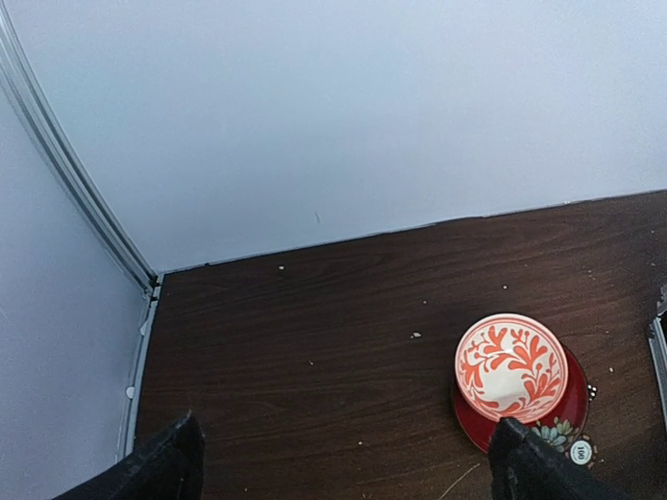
- Across and up/down, how far is the red saucer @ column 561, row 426 from where the TCP is pointing? Use a full sentence.
- For the TCP to aim directly at the red saucer, the required in-plane correction is 22.5 cm right and 19.0 cm down.
- Is the bowl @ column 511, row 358 left or right of the robot hand? Use a full sentence.
- Compared with the jaws, the bowl is off to the right.
- Still short of the bowl after the jaws advance 14 cm straight ahead?
- Yes.
- Forward gap along the gripper's pointing direction between gripper tips and the red saucer? Use a full sentence.
- The approach-axis offset between the TCP and the red saucer is 13.1 cm.
